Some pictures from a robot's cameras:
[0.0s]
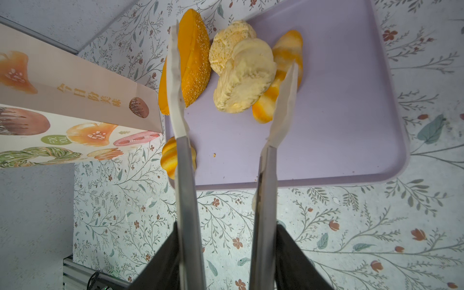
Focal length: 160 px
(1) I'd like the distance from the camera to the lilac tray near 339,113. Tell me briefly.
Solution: Its depth is about 8.7 inches.
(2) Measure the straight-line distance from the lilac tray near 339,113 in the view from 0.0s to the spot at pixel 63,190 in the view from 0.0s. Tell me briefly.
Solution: I'd say 34.6 inches.
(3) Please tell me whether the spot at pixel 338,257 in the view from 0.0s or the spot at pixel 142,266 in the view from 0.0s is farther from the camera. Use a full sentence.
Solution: It would be the spot at pixel 142,266 in the view from 0.0s.
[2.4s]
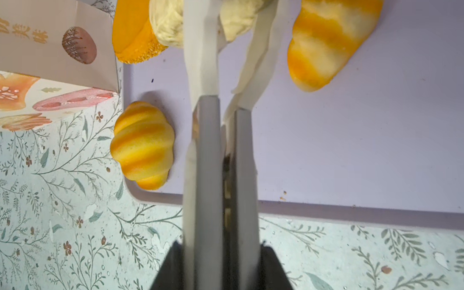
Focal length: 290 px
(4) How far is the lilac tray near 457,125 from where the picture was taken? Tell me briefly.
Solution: 7.8 inches.
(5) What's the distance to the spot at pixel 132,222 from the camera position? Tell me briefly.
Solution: 14.1 inches.
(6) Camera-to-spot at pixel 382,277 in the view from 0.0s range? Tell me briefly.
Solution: The depth is 7.6 inches.
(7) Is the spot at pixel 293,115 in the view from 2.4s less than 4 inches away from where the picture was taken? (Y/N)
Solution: N.
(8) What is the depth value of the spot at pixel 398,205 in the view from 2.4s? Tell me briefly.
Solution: Its depth is about 8.6 inches.
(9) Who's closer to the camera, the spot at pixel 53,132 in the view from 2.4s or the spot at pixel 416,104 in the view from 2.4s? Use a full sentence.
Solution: The spot at pixel 416,104 in the view from 2.4s sits closer.
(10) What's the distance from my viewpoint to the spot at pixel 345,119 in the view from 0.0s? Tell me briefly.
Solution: Maybe 8.6 inches.
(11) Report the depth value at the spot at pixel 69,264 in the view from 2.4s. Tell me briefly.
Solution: I'd estimate 16.6 inches.
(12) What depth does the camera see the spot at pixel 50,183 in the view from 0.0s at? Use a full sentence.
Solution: The spot at pixel 50,183 in the view from 0.0s sits about 22.5 inches away.
